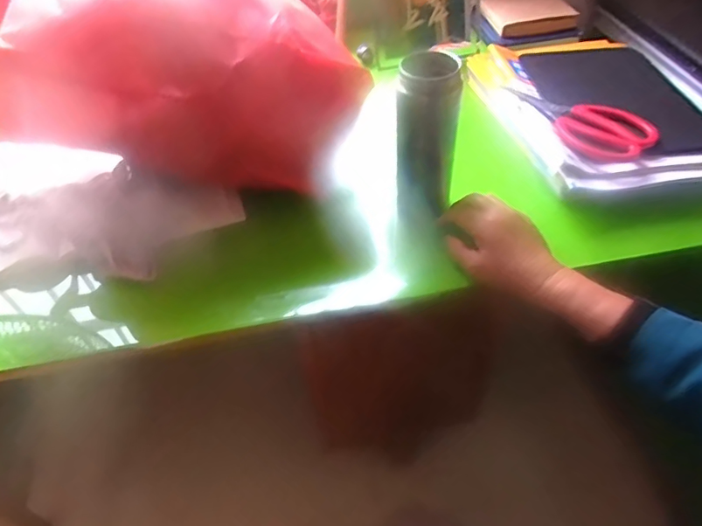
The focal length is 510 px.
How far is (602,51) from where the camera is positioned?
754mm

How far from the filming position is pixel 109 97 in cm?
45.6

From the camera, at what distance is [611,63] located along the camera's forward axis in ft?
2.436

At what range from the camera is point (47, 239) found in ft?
1.892

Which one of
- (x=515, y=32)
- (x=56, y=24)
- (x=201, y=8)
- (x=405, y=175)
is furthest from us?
(x=515, y=32)

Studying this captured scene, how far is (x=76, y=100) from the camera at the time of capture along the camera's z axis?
0.453 m

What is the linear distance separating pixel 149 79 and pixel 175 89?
22mm

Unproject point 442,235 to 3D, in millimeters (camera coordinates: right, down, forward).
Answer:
(98, -29, 544)

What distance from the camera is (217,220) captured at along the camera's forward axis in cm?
60.2

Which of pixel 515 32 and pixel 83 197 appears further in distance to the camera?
pixel 515 32

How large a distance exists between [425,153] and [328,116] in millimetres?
110

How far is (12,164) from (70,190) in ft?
0.373

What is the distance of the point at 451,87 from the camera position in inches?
18.77

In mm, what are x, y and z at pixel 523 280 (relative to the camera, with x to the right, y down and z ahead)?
(162, 17, 480)

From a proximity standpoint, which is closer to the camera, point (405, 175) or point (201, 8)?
point (201, 8)

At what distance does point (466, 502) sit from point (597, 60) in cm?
97.7

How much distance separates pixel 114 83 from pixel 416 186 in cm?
30.9

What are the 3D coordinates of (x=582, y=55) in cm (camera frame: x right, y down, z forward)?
(34.4, -30.8, 75.8)

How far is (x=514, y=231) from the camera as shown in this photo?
491mm

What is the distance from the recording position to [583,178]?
1.849 ft

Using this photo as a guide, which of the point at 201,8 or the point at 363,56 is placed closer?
the point at 201,8

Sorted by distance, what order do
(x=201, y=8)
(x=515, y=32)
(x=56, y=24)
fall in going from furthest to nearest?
(x=515, y=32) → (x=201, y=8) → (x=56, y=24)

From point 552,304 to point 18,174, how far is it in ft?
2.132
